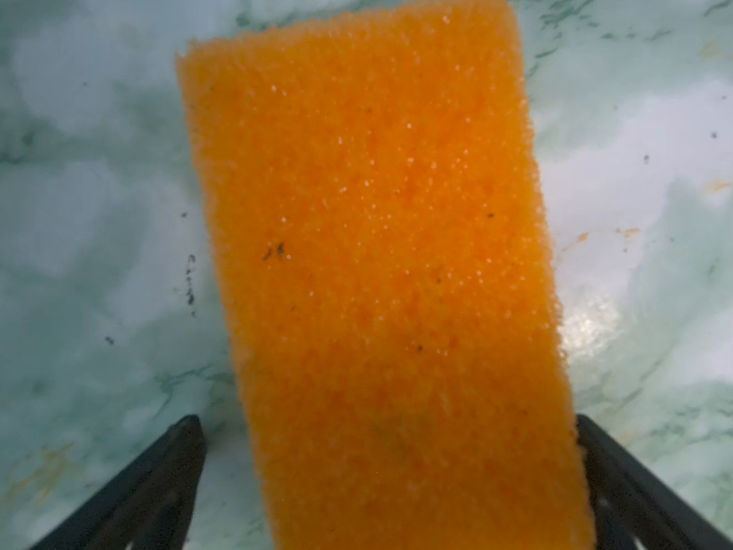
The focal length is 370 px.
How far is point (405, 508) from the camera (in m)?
0.08
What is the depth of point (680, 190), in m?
0.10
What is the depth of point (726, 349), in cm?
9.7
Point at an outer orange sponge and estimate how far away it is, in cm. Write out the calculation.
Pixel: (360, 130)
Endpoints: (231, 335), (552, 273)
Size in pixels = sqrt((552 - 231)**2 + (335 - 273)**2) = 327 px
Real size ~ 6.6 cm
Depth = focal length * real size / size in pixels = 370 * 6.6 / 327 = 7.5 cm
